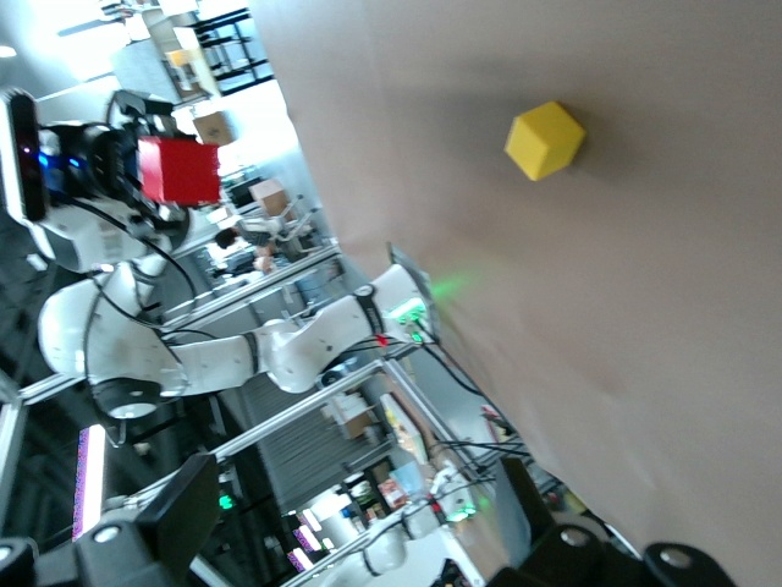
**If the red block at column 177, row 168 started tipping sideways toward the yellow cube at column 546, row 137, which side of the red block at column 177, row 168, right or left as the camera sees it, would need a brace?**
right

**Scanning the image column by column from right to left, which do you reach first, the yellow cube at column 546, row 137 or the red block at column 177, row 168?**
the yellow cube

